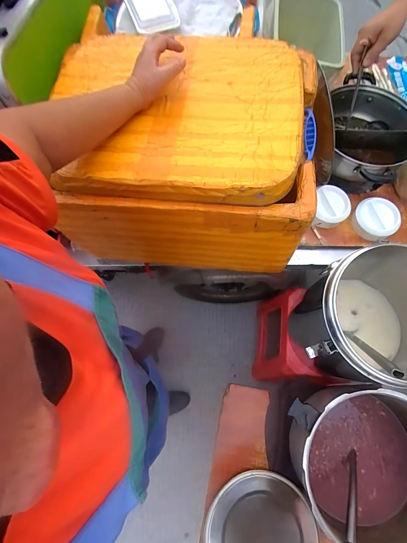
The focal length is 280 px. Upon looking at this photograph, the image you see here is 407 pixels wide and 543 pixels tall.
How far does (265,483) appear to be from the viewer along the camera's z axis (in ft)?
2.364

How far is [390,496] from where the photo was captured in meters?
0.642

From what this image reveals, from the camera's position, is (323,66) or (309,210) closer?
(309,210)

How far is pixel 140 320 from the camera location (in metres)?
1.330

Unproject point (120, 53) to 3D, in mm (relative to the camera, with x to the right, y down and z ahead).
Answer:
(-176, -465, 623)

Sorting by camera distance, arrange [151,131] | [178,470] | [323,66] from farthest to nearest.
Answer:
[178,470]
[323,66]
[151,131]

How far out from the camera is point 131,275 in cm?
129.7

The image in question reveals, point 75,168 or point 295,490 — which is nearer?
point 75,168

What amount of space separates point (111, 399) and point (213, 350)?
1069 mm

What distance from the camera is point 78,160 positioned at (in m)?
0.526

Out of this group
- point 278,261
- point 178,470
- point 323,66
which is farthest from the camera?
point 178,470

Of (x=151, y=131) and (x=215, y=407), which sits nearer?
(x=151, y=131)

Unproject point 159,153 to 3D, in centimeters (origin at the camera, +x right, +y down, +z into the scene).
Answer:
(-8.0, -21.6, 52.6)

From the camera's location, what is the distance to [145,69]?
512 millimetres

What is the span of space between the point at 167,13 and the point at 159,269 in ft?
2.174

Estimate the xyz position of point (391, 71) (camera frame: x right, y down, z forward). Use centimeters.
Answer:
(70.2, -74.4, 103.0)

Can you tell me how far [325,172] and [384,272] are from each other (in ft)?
1.104

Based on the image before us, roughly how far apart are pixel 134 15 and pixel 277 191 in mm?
685

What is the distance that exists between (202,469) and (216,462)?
48.5 cm

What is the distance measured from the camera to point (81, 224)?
0.626 metres

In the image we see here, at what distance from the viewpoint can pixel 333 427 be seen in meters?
0.716

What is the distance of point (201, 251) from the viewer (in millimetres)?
678

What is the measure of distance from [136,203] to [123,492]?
438 millimetres
